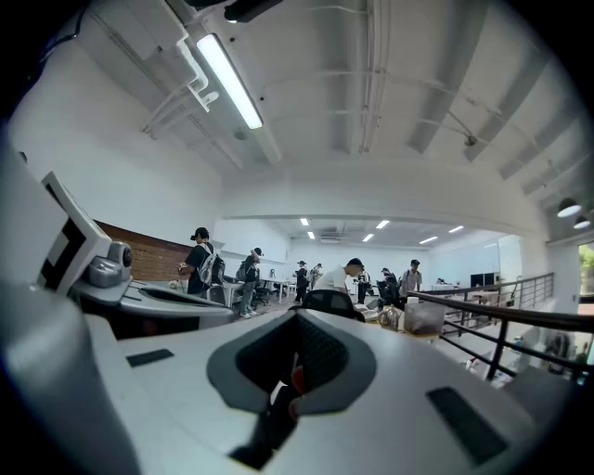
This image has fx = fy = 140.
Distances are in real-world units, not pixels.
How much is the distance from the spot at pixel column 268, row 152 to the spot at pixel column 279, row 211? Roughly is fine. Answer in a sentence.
Measured point to point, the spot at pixel column 268, row 152 and the spot at pixel column 279, row 211 are 1.1 meters apart.

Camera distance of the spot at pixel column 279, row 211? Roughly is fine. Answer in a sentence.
The spot at pixel column 279, row 211 is at a depth of 2.4 meters.

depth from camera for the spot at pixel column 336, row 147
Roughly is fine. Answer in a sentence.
The z-distance from the camera to the spot at pixel column 336, row 147 is 2.3 meters.

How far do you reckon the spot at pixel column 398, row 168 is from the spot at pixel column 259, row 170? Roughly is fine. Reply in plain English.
Straight-line distance, the spot at pixel column 398, row 168 to the spot at pixel column 259, row 170: 2.6 meters.

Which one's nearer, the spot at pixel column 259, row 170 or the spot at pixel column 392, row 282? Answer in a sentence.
The spot at pixel column 259, row 170 and the spot at pixel column 392, row 282 differ in depth, and the closer of them is the spot at pixel column 392, row 282.

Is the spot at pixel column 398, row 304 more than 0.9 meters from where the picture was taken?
Yep

